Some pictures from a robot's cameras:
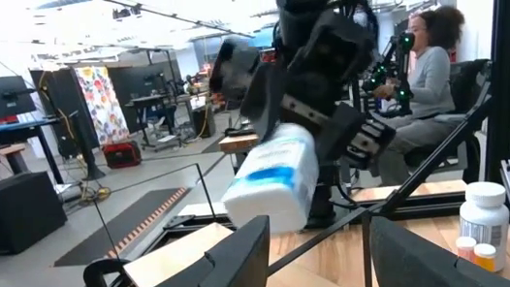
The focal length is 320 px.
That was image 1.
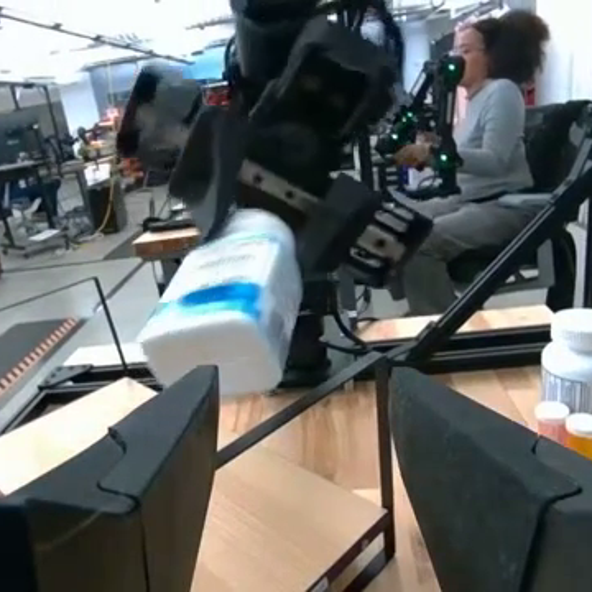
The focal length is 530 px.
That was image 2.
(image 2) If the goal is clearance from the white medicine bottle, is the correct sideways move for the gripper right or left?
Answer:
left
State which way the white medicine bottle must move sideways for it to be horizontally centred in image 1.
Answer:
left
